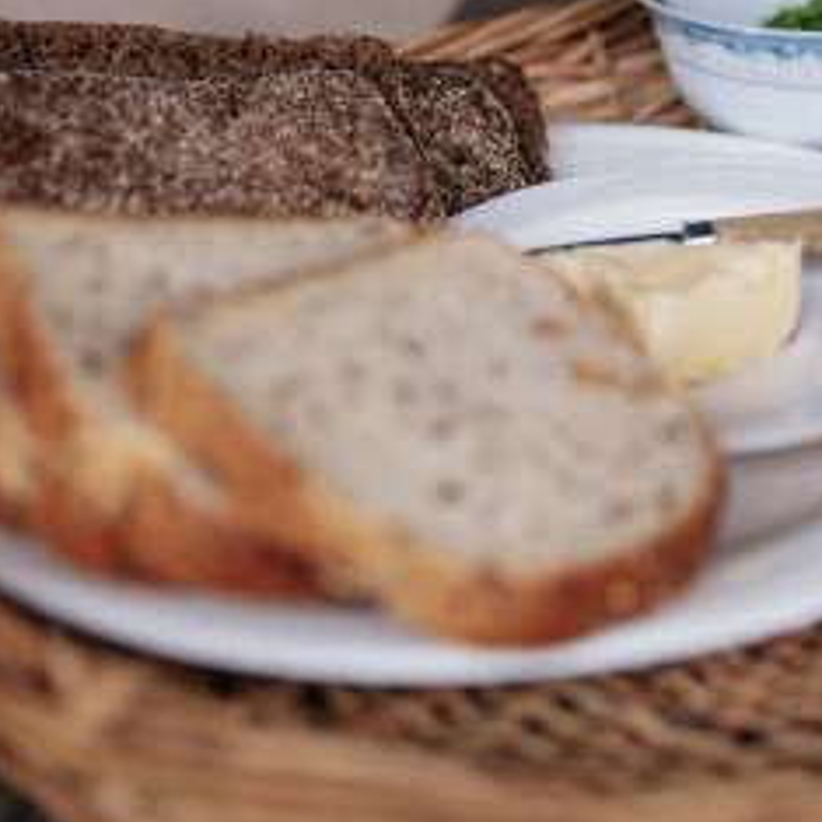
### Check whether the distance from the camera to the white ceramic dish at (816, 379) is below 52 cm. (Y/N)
N

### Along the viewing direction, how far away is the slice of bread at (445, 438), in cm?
73.4 cm

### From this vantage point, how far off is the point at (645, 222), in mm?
906 mm

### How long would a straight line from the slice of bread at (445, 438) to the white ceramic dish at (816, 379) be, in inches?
4.5 in

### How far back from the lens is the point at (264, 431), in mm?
713 mm

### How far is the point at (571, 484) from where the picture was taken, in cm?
73.1 cm

